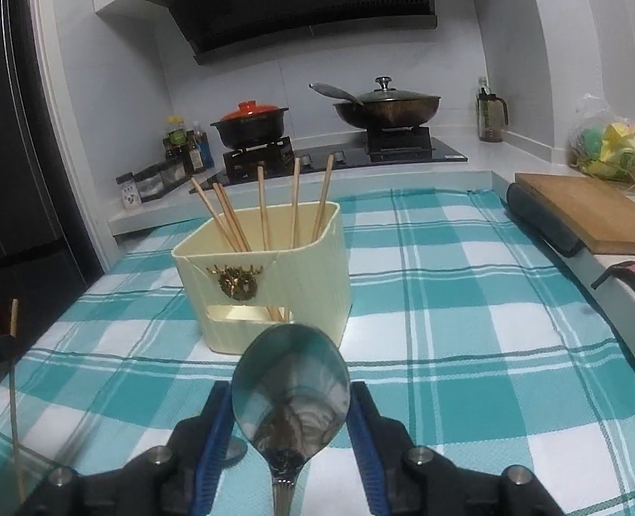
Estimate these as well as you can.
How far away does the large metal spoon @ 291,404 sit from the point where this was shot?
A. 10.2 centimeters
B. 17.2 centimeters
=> A
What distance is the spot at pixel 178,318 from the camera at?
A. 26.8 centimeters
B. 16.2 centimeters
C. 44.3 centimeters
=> C
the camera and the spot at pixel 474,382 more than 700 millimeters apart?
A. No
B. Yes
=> A
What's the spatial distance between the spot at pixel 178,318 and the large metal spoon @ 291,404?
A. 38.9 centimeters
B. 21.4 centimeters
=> A
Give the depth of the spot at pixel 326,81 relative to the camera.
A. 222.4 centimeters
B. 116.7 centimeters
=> B
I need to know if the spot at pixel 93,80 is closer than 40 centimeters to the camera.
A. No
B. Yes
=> A
